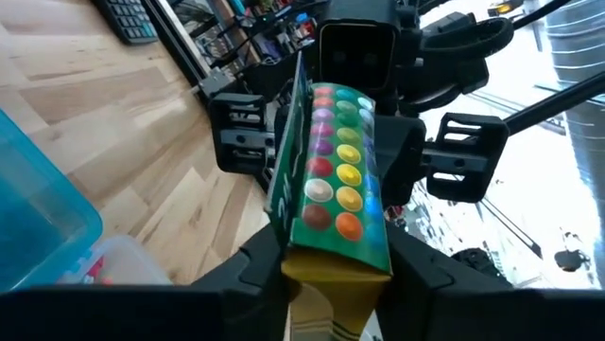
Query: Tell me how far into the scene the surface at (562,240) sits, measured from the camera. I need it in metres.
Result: 3.079 m or so.
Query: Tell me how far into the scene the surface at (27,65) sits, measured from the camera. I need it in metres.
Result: 0.303 m or so.
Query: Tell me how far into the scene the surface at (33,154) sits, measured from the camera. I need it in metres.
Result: 0.235 m or so.
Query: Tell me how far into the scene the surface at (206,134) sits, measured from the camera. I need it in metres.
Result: 0.610 m or so.
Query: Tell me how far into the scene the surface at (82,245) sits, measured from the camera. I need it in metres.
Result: 0.246 m or so.
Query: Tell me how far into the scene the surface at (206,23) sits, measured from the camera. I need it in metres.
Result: 2.002 m or so.
